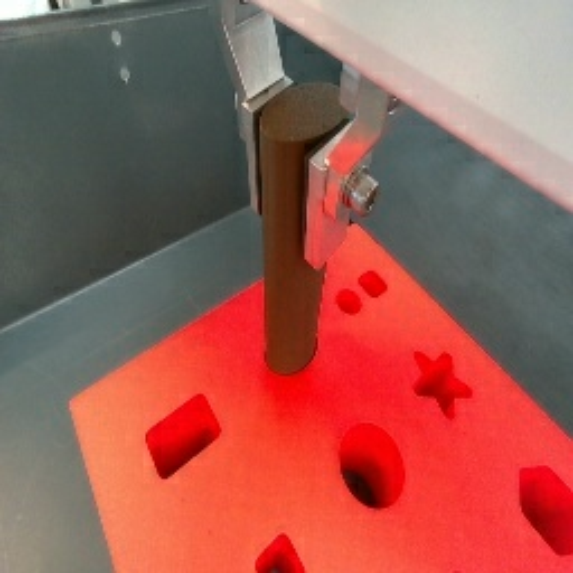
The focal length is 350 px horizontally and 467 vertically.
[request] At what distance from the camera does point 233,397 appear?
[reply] 20.1 cm
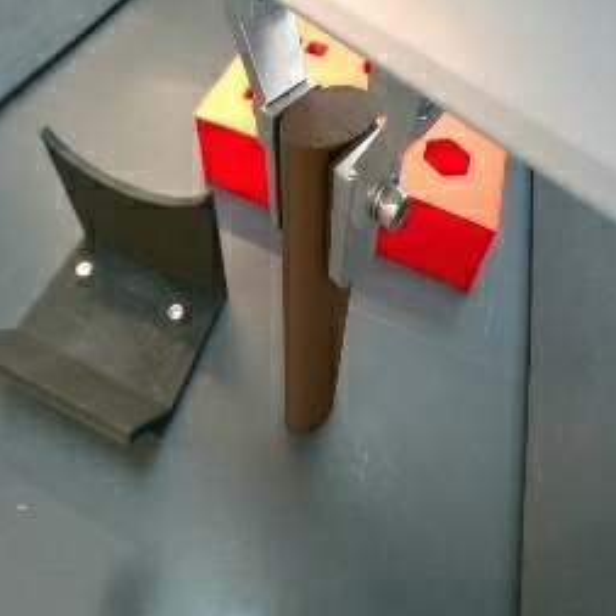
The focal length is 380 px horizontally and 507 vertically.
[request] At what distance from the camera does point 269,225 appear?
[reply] 30.9 cm
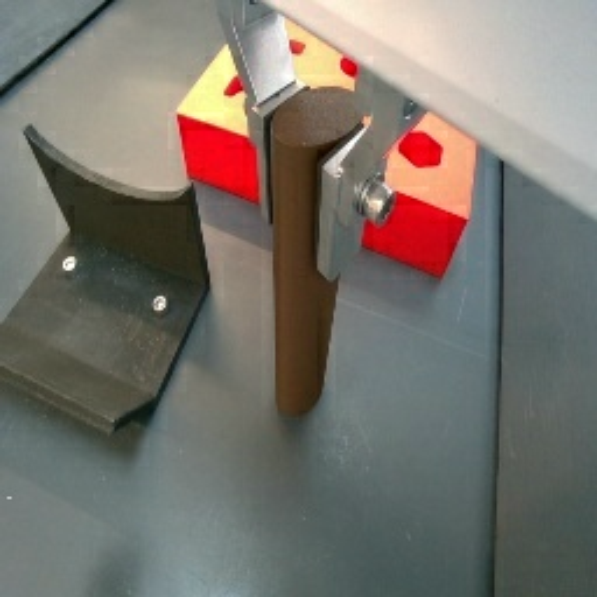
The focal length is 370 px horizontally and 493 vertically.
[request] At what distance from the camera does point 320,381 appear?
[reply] 22.3 cm
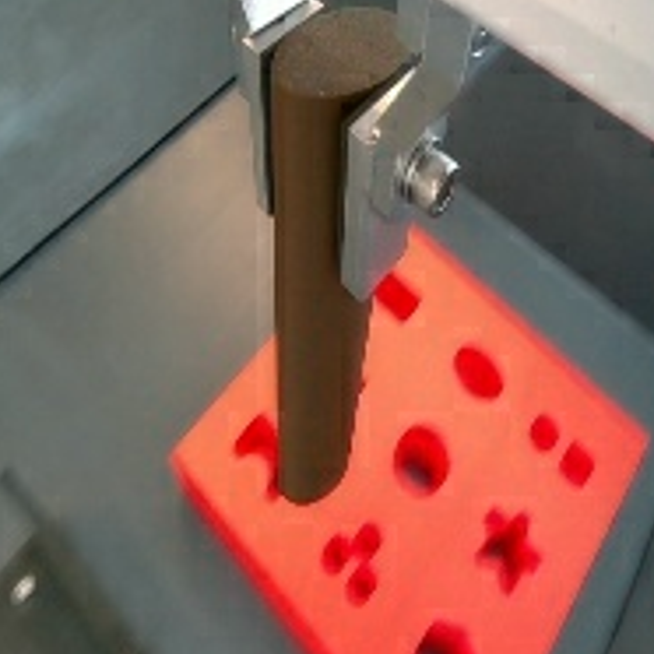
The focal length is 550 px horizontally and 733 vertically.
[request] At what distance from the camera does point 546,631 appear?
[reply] 32.6 cm
